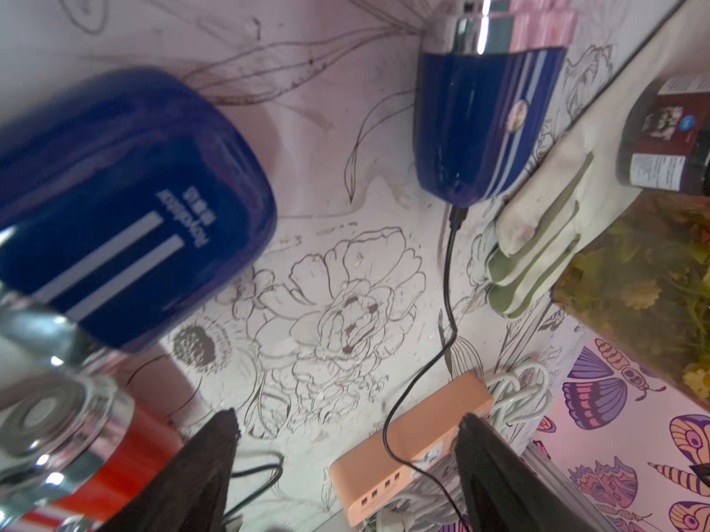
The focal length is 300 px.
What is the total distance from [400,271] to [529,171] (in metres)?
0.10

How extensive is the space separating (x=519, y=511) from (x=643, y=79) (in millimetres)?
250

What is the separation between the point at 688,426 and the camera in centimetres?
48.5

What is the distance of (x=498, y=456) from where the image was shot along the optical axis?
0.238 feet

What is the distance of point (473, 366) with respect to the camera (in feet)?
0.99

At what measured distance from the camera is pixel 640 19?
174 millimetres

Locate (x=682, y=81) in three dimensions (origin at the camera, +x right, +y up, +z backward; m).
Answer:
(0.208, 0.110, -0.192)

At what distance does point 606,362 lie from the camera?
557 mm

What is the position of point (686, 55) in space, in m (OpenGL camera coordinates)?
(0.220, 0.131, -0.201)

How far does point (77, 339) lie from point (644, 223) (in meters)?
0.36

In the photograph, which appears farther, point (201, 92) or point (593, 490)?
point (593, 490)

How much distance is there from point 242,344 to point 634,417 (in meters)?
0.73

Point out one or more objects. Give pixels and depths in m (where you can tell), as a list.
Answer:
- glove (549, 202): 0.193 m
- orange power strip (416, 438): 0.252 m
- black cable (446, 286)
- dark jar (683, 134): 0.185 m

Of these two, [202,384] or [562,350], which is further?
[562,350]

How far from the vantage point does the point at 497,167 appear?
0.390 feet

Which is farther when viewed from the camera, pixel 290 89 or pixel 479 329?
pixel 479 329

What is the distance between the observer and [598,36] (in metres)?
0.16

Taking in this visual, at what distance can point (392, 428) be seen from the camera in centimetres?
25.8
